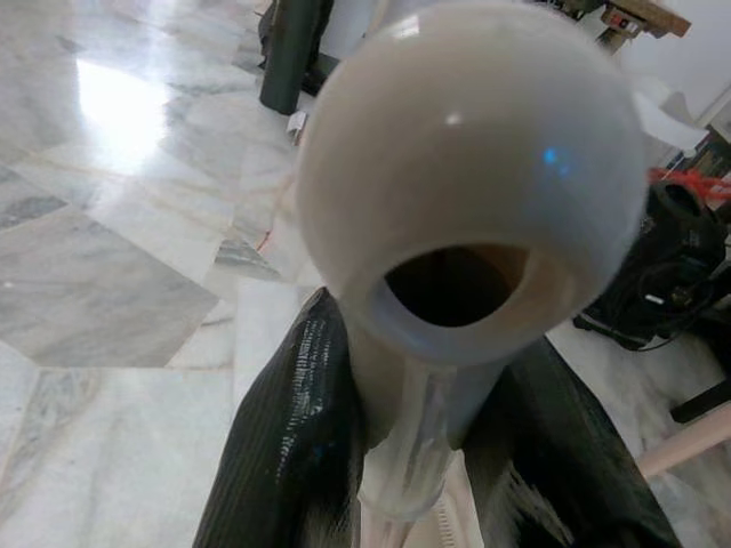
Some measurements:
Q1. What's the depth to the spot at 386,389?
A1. Around 6.3 cm.

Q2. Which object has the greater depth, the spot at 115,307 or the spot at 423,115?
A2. The more distant is the spot at 115,307.

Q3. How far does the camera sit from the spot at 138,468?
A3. That's 73.0 cm.

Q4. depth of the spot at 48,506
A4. The camera is 66.1 cm from the spot at 48,506.

